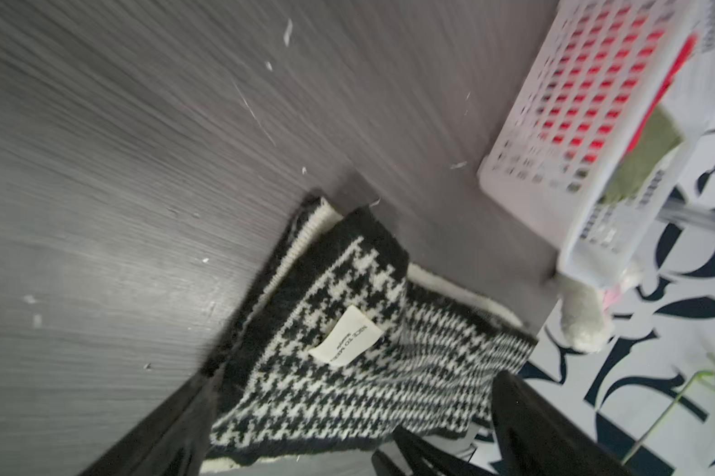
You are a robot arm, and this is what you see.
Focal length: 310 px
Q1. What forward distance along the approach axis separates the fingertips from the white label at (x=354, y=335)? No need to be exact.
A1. Roughly 12 cm.

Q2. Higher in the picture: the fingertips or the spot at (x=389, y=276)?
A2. The spot at (x=389, y=276).

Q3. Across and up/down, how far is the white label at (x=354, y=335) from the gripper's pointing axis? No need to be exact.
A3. Right 1 cm, down 9 cm.

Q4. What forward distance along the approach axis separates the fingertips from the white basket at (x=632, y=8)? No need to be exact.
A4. Roughly 20 cm.

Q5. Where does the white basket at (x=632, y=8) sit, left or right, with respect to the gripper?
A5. Right.

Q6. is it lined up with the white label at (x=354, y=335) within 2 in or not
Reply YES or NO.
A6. NO.

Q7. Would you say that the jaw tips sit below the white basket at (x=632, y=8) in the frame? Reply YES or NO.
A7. YES.

